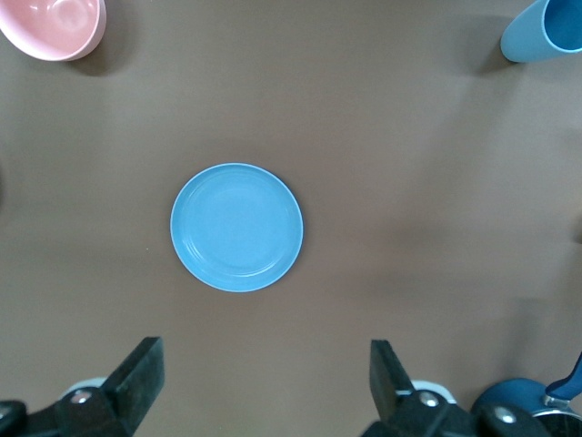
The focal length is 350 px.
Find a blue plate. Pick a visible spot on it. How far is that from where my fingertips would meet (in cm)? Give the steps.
Where the fingertips would meet: pixel (270, 348), depth ≈ 16.4 cm
Blue plate: pixel (235, 222), depth ≈ 54.4 cm
Ahead = object depth - fingertip depth = 54.4 - 16.4 = 38.0 cm
Right of the fingertips ≈ -7.9 cm
Down from the fingertips ≈ -5.6 cm
Distance = √(ahead² + right² + down²) = √(38.0² + (-7.9)² + (-5.6)²) = 39.2 cm
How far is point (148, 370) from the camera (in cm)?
13.5
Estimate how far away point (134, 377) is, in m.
0.12
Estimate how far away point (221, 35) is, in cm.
49.1
